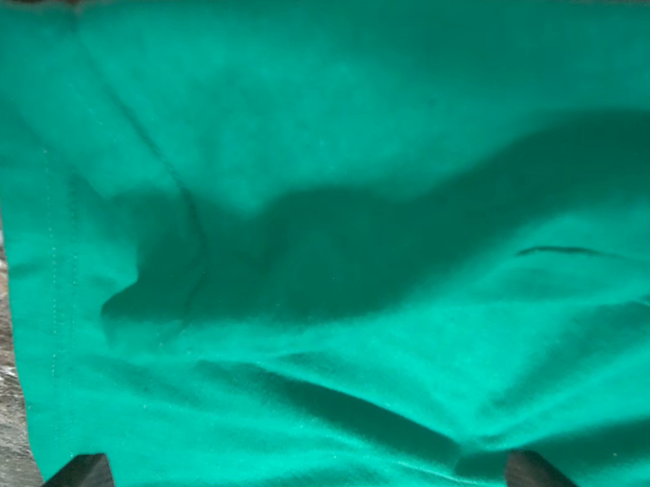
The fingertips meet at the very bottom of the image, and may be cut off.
Based on this wrist cam shot, is the cloth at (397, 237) left of where the TCP is now? Answer: No
How far forward, along the gripper's axis, is the cloth from the tips of the jaws? In cm, please. Roughly is fine. Answer: 3 centimetres
Which vertical adjustment, up or down in the camera picture, aims the jaws straight at the cloth? Answer: Up
